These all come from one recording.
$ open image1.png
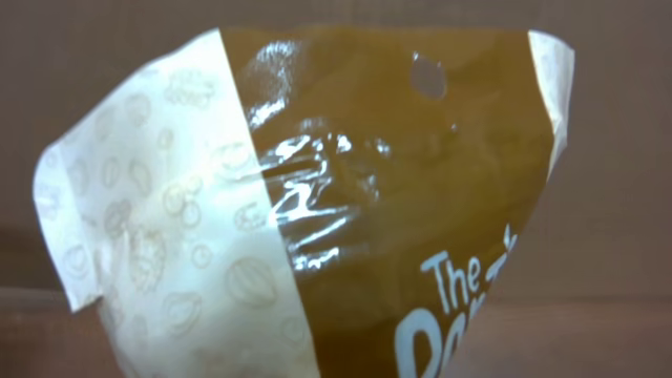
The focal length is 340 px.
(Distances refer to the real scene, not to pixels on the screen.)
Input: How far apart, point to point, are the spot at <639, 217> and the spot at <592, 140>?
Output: 13.8 centimetres
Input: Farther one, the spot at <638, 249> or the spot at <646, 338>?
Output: The spot at <646, 338>
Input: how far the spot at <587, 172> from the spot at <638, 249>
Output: 17.0 centimetres
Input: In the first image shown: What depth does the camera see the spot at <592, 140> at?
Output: 30.3 centimetres
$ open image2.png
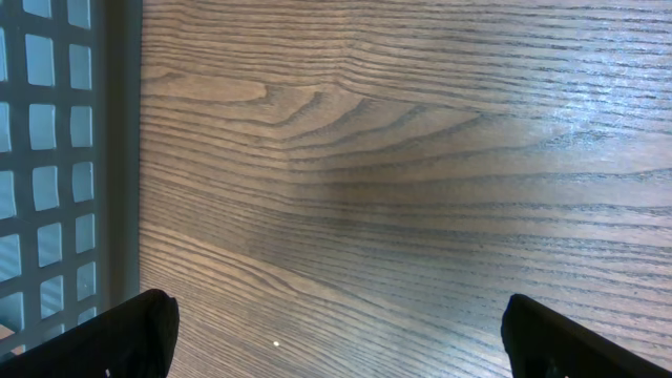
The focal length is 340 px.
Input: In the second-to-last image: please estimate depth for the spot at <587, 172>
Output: 32.4 centimetres
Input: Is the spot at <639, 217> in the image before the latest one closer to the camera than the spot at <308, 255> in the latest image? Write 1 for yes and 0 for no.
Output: 0
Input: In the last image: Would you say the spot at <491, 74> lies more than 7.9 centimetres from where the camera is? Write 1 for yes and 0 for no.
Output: 1
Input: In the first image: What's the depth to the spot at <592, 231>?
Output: 38.3 centimetres
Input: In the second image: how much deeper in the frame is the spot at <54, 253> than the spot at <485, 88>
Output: 3.7 centimetres
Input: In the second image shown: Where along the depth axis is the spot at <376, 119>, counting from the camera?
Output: 19.8 centimetres
